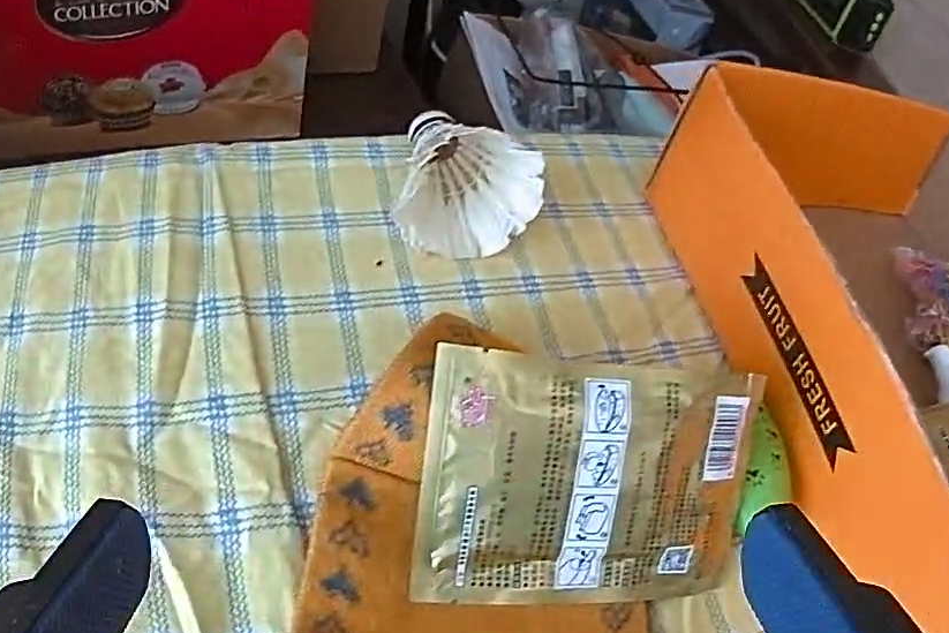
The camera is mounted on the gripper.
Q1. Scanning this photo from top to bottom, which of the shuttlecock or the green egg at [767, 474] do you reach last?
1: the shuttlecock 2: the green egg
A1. 2

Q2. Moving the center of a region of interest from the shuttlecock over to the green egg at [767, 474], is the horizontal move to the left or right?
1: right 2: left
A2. 1

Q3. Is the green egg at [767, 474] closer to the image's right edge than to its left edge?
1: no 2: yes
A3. 2

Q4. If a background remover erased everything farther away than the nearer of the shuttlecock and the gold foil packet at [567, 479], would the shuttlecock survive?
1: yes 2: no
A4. 2

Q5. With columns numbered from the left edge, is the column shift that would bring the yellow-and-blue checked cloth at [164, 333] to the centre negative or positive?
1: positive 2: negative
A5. 1

